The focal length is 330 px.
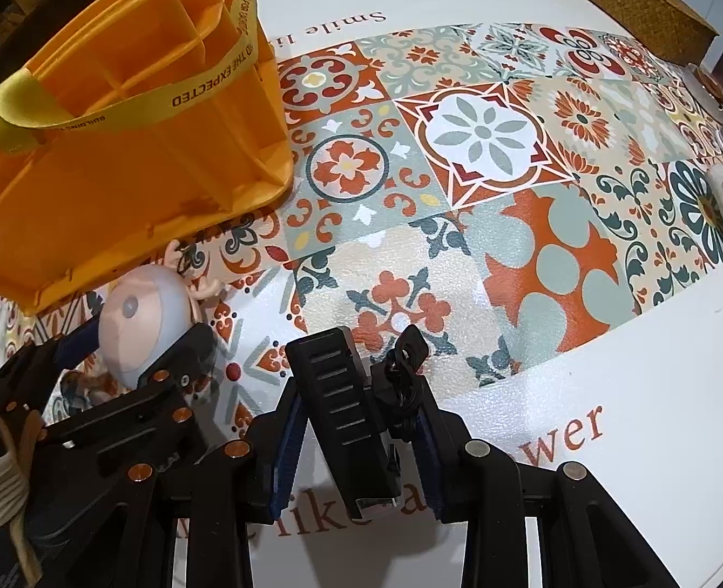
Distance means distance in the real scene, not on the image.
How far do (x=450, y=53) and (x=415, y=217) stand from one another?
0.570 feet

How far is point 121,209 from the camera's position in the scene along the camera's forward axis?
155 millimetres

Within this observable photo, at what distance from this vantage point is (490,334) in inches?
6.16

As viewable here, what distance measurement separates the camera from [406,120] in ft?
0.662

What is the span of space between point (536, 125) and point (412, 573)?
0.941 feet

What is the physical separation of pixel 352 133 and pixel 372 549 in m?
0.246

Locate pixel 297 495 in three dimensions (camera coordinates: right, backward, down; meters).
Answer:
(-0.032, -0.145, 0.102)

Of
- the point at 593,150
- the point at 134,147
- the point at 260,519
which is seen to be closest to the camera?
the point at 260,519

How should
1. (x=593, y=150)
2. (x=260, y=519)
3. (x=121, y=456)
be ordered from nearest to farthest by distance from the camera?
(x=260, y=519) → (x=121, y=456) → (x=593, y=150)

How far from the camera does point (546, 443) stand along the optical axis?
5.40 inches

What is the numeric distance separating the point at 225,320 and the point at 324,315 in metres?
0.058

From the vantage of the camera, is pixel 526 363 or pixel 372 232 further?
pixel 372 232

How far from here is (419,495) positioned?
5.47 inches

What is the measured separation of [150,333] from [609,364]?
0.245 meters

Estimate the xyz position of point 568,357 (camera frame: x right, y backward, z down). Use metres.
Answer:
(0.108, -0.148, 0.032)

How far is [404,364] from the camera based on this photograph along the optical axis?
0.351 ft

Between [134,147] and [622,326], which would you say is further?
[622,326]

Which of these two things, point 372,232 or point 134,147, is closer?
point 134,147

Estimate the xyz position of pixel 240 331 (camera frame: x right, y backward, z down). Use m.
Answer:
(-0.066, -0.173, 0.020)

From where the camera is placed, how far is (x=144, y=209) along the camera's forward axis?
0.544 ft

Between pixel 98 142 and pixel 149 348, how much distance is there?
0.105 metres

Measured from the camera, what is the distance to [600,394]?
0.456ft

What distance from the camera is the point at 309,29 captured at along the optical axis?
257 millimetres
